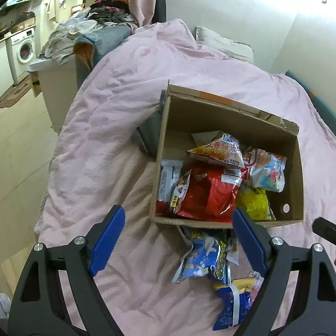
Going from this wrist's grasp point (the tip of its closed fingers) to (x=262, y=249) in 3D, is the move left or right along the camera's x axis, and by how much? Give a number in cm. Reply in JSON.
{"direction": "right", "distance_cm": 3.8}

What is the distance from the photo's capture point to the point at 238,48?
1078 mm

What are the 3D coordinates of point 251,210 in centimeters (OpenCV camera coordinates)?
(14.6, 7.6, 24.3)

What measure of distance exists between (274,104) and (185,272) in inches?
31.84

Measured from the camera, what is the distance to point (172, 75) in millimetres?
499

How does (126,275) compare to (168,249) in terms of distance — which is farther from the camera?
(168,249)

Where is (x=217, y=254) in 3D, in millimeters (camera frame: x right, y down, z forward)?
(67, 123, 192)

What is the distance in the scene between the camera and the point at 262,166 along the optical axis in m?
0.248

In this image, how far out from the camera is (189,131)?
0.313 m

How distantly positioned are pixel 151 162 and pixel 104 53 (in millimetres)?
339

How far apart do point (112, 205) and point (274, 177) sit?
0.281m

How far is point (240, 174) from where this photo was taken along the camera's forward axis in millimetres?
246

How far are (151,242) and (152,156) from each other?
0.168 meters

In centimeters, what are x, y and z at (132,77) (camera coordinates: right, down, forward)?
(-10.9, -26.5, 40.6)

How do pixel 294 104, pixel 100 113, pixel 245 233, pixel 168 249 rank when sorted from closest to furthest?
pixel 245 233 → pixel 168 249 → pixel 100 113 → pixel 294 104

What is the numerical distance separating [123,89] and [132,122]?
0.119 meters

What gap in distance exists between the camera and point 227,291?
0.572ft

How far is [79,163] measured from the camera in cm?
27.9

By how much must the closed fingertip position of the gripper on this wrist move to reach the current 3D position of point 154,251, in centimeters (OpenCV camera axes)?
(-3.1, 9.7, 9.3)

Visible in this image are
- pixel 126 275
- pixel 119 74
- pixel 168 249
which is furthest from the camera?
pixel 119 74

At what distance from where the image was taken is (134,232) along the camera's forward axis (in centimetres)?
23.3

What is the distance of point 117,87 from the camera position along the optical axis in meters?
0.377

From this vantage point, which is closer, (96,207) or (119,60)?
(96,207)

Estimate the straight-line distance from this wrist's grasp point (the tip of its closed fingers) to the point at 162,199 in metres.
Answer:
0.135

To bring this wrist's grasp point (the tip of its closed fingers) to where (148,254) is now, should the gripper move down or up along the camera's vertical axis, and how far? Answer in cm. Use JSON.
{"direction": "down", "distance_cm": 10.0}

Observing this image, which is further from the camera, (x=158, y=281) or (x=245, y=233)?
(x=158, y=281)

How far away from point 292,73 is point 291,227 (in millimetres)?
1497
